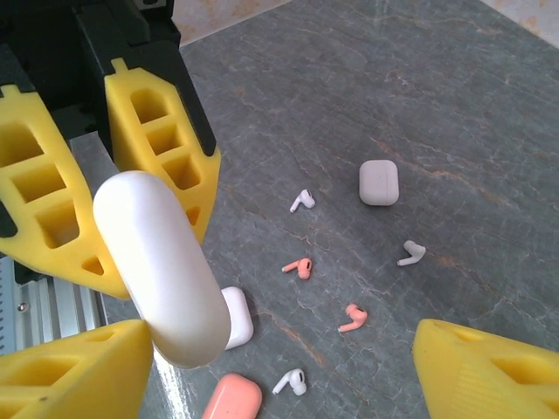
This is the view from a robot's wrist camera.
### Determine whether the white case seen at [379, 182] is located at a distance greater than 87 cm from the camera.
No.

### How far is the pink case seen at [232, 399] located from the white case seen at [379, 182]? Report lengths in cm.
27.2

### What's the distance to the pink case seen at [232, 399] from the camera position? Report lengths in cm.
31.0

